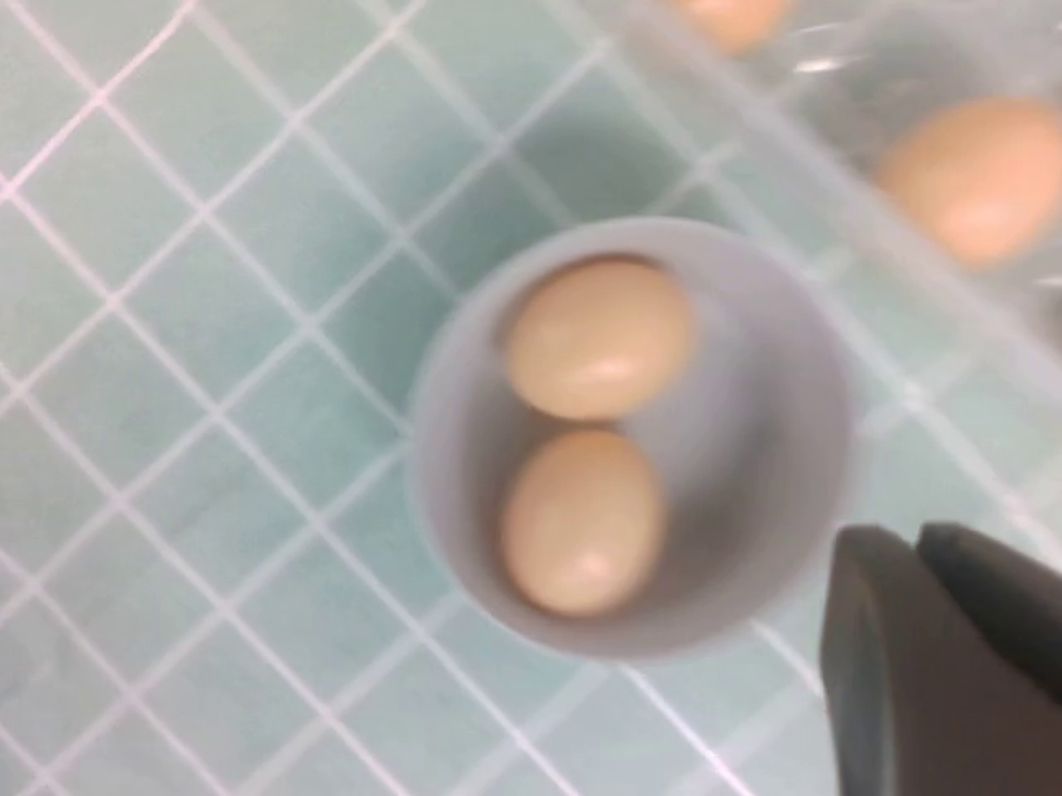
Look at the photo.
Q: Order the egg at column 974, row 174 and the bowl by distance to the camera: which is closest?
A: egg
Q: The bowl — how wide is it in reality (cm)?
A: 12.5
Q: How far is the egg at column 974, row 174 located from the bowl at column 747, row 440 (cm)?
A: 9.7
